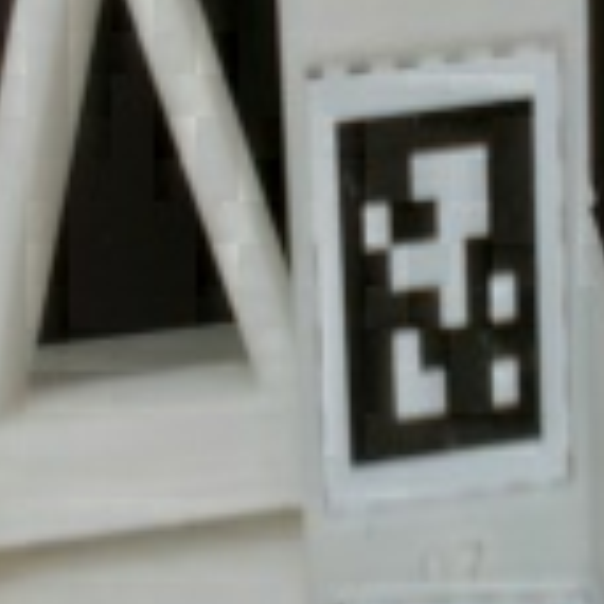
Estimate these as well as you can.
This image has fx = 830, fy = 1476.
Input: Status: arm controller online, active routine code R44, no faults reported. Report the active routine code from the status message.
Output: The active routine code is R44.
Input: Guess how far the tagged white post located at (442, 267) is from the lens. In centimeters, please.
Output: 8.5 centimetres
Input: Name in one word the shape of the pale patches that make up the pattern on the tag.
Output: Squares
Input: Tell me the distance between the camera and the spot located at (198, 87). In centimeters, please.
Output: 9.5 centimetres
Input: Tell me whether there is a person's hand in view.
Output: No, there isn't.
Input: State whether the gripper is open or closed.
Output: No gripper can be clearly made out in this photo, so I can't tell if it is open or closed.
Input: The tagged white post located at (442, 267) and the spot located at (198, 87): distance (centimeters)?
Output: 3.0 centimetres
